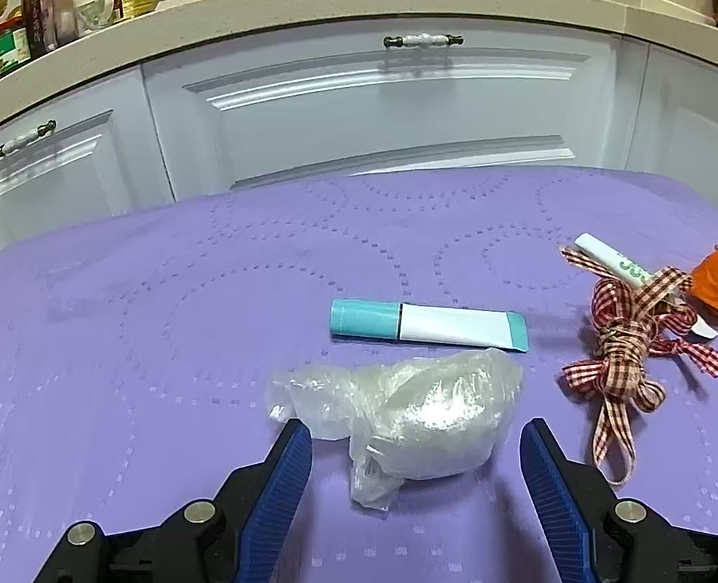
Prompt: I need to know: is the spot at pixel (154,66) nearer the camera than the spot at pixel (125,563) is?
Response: no

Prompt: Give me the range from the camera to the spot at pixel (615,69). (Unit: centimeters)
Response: approx. 64.5 cm

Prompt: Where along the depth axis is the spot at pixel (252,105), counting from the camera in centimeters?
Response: approx. 56.5 cm

